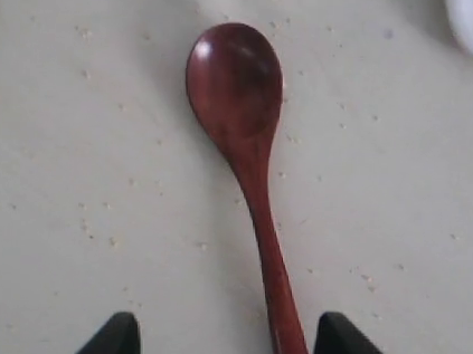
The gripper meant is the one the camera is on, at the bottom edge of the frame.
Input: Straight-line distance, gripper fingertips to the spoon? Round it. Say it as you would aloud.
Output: fifteen centimetres
